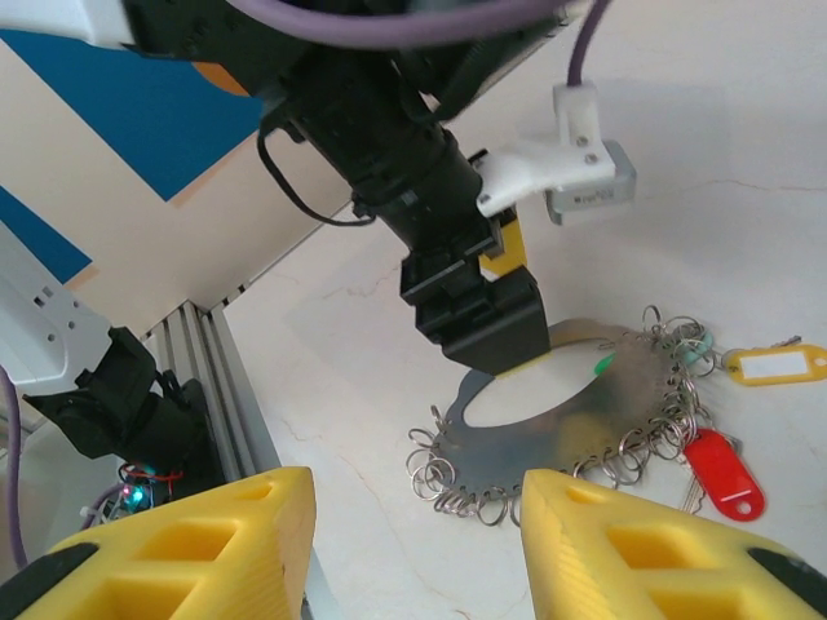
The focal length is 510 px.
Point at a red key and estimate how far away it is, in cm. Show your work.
Pixel: (724, 472)
Opposite edges: (705, 490), (743, 463)
Size in the image = √((743 − 705)² + (490 − 463)²) = 47 px
Real size ≈ 2.3 cm
Distance from the camera = focal length × real size ÷ size in the image = 510 × 2.3 ÷ 47 = 25.0 cm
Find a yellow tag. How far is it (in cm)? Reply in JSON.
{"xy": [775, 366], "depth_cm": 27.9}
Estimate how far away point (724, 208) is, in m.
0.371
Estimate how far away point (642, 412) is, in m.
0.296
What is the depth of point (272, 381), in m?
0.509
